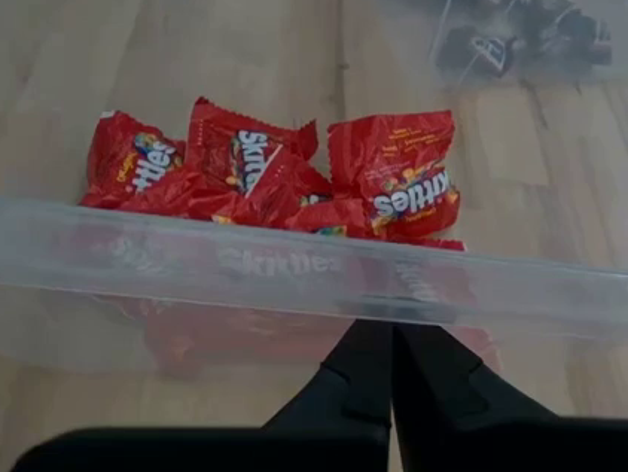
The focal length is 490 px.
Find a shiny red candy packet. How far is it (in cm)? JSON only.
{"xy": [387, 148], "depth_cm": 24.1}
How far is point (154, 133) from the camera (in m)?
0.25
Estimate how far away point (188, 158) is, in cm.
24.3
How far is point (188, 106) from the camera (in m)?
0.29
